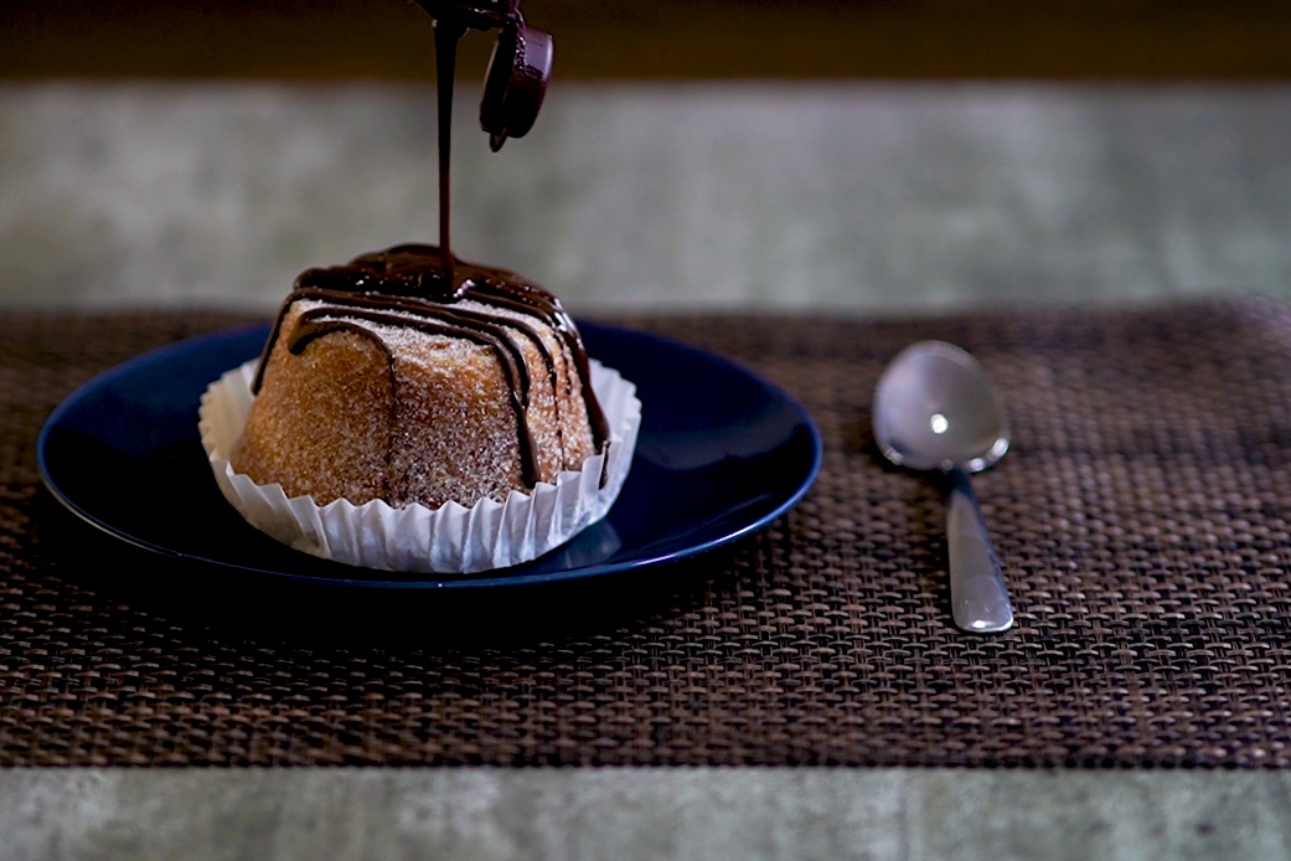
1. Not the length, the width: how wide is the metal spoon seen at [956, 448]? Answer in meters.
about 0.026m
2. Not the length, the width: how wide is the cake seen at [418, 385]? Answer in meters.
about 0.067m
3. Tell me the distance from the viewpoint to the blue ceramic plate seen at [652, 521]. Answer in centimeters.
about 50.6cm
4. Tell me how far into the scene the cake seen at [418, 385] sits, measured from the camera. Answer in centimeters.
about 48.5cm
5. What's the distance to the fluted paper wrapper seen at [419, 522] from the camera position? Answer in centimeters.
about 47.7cm
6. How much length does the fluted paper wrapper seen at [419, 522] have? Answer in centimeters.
about 7.8cm
